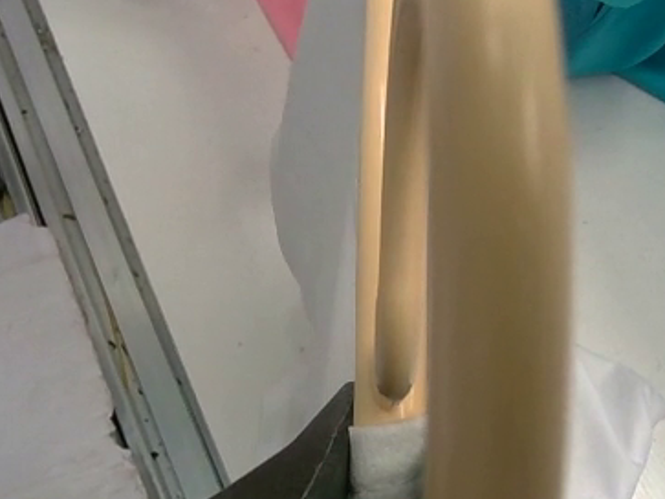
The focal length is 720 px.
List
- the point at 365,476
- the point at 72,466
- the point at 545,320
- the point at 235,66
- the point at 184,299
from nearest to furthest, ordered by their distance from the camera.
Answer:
the point at 545,320 < the point at 365,476 < the point at 72,466 < the point at 184,299 < the point at 235,66

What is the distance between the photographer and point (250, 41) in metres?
0.579

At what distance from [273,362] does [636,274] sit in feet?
0.843

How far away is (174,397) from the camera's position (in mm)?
440

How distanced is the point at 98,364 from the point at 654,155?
0.422 m

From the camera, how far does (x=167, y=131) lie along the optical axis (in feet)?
1.755

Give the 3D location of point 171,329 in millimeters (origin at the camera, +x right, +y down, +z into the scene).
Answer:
(-99, 50, 459)

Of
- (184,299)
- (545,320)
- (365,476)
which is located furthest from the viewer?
(184,299)

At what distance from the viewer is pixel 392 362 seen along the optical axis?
10.9 centimetres

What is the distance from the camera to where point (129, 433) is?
0.428 meters

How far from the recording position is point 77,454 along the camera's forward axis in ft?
1.375

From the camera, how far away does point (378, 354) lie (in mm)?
111

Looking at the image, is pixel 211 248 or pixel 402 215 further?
pixel 211 248

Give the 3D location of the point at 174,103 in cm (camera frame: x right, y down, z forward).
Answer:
(-11.1, -10.3, 54.8)

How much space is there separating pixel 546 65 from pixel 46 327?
0.454 metres

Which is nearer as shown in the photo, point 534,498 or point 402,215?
point 534,498

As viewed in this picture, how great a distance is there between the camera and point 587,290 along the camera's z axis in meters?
0.476

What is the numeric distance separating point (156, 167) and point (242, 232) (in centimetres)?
7.8

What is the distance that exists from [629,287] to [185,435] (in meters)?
0.308

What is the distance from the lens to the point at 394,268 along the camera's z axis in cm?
11.3

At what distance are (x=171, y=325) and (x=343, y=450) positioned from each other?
37.0 centimetres

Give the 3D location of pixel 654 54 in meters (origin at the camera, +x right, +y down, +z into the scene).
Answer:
(0.256, -0.156, 0.555)

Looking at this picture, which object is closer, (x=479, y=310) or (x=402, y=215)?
(x=479, y=310)
